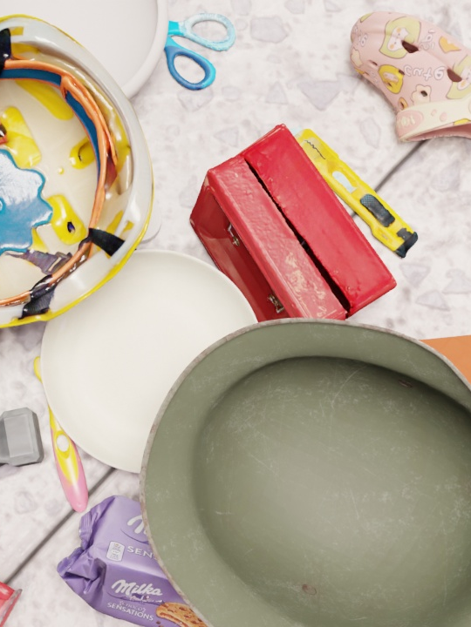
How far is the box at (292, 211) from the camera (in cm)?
64.5
